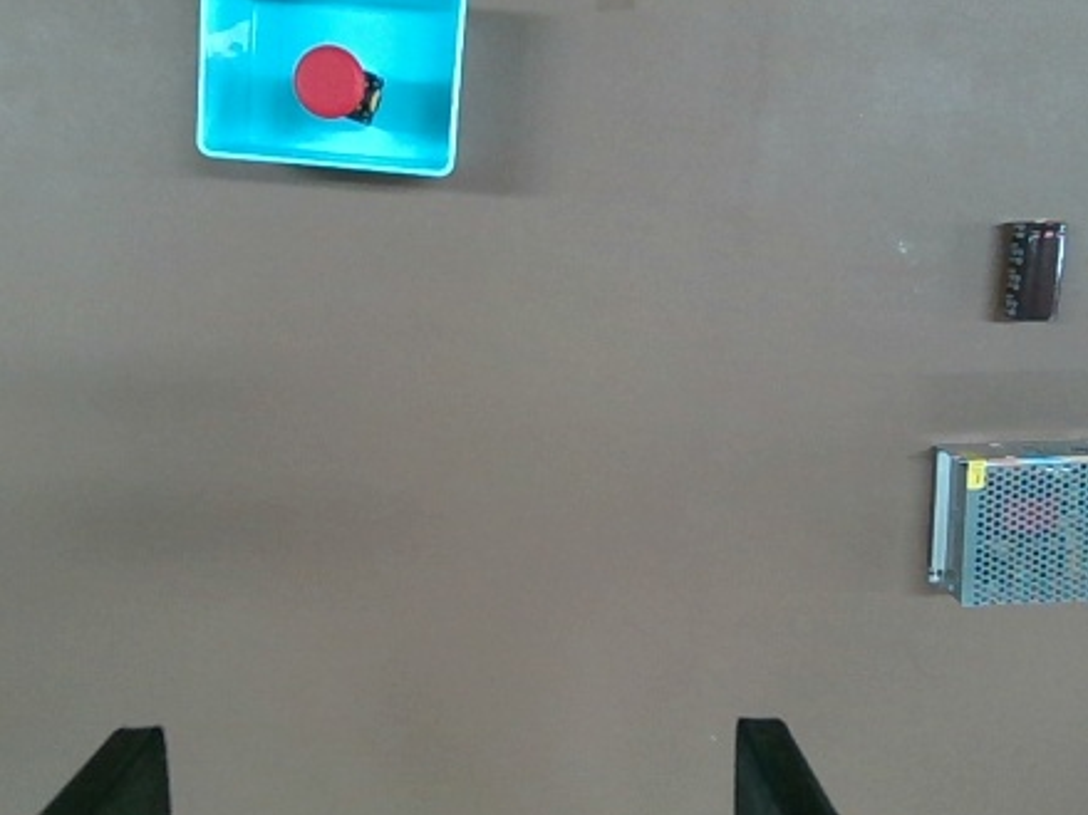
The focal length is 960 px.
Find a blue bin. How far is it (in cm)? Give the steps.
Position in the image: (271, 11)
Edges: (201, 54), (458, 75)
Apparent size = sqrt((458 - 201)^2 + (75 - 54)^2) = 258 px
Real size: about 15.2 cm
Depth = focal length * real size / apparent size = 960 * 15.2 / 258 = 56.6 cm
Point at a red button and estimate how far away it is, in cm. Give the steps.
Position in the image: (330, 80)
Edges: (330, 45), (330, 117)
Apparent size = 117 - 45 = 72 px
Real size: about 3.8 cm
Depth = focal length * real size / apparent size = 960 * 3.8 / 72 = 50.7 cm
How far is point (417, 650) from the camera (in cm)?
67.3
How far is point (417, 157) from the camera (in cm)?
60.4
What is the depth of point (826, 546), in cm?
65.6
